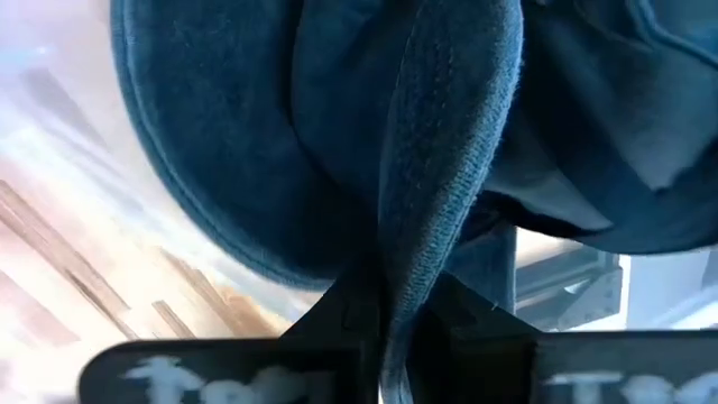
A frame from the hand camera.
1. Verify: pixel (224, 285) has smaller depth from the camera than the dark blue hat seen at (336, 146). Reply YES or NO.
NO
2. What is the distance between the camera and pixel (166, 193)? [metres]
0.258 metres
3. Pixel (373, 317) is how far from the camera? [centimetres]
6.4 centimetres
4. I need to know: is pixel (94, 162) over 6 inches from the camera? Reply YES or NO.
YES
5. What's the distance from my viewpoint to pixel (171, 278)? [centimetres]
29.5 centimetres
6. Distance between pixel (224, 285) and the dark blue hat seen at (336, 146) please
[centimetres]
16.9 centimetres
